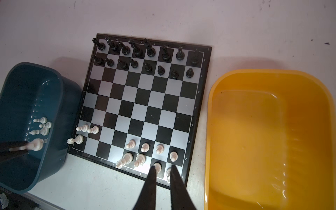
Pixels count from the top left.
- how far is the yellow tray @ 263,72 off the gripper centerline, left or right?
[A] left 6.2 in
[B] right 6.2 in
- [B]
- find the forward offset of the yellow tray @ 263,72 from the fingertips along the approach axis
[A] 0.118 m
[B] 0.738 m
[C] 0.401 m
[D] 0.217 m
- [A]
